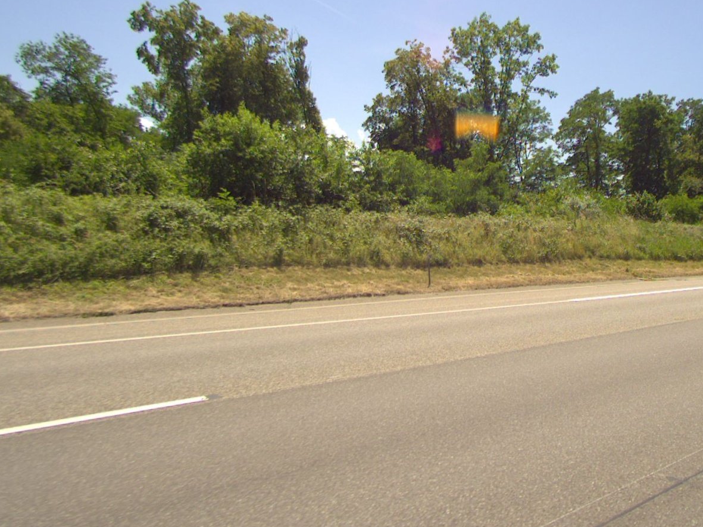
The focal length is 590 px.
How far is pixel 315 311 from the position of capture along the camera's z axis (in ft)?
42.6

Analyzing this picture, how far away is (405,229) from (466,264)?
2.51 meters

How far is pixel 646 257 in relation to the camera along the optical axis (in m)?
27.4

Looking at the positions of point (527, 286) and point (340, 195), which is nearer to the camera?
point (527, 286)

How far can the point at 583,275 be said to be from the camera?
21948mm

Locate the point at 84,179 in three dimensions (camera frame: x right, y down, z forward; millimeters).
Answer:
(-10409, -3221, 24835)

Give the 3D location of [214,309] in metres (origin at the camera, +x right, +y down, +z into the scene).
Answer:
(-2.97, 0.96, 13.62)

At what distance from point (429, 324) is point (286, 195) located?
41.8ft

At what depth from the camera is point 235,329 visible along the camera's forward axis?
10.4m

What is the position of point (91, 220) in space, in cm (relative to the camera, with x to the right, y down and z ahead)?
(-652, -106, 1603)

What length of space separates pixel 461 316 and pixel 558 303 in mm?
3628

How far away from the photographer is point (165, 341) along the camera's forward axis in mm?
9412

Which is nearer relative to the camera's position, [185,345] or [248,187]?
[185,345]

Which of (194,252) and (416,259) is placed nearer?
(194,252)

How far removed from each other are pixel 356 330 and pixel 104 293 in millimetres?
6555

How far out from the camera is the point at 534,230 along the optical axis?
24567 mm

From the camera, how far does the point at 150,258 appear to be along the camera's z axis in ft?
50.6

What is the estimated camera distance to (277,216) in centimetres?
1820

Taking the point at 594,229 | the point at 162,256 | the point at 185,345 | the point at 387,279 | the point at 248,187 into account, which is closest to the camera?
the point at 185,345

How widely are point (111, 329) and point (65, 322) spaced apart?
65.5 inches

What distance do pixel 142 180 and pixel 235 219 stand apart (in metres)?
9.79

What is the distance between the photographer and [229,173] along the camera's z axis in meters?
20.3

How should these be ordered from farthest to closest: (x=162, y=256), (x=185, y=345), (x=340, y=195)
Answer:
(x=340, y=195) → (x=162, y=256) → (x=185, y=345)
